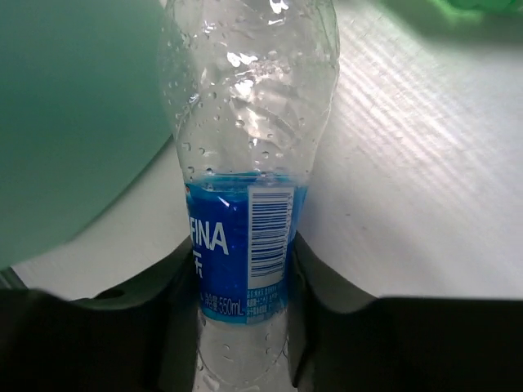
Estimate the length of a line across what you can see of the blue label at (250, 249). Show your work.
True size ~ 3.3 cm
Opposite edges: (193, 249), (291, 249)
Size in the image = 291 - 193 = 98 px
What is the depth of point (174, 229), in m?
0.186
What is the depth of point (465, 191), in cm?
14.3
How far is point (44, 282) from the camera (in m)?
0.217
